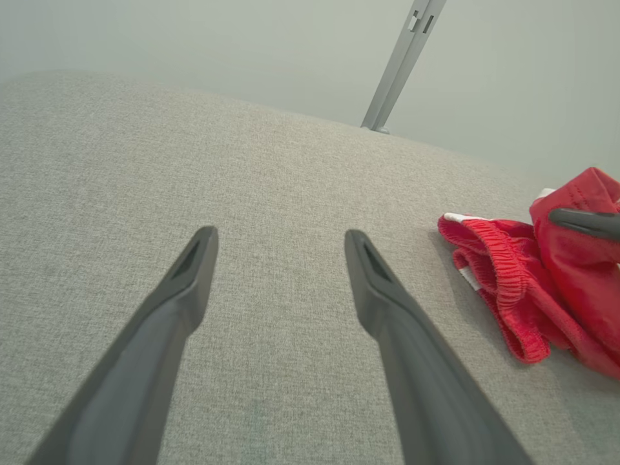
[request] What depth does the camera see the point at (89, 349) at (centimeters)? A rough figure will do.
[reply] Approximately 16 cm
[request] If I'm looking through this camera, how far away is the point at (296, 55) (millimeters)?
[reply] Approximately 644 mm
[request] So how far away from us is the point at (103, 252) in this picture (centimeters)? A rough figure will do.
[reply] Approximately 19 cm
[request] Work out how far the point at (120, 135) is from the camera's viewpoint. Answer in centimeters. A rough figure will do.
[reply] Approximately 28 cm
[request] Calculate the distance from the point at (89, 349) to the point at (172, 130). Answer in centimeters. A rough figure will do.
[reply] Approximately 23 cm
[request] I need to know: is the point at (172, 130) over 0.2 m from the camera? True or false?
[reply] True
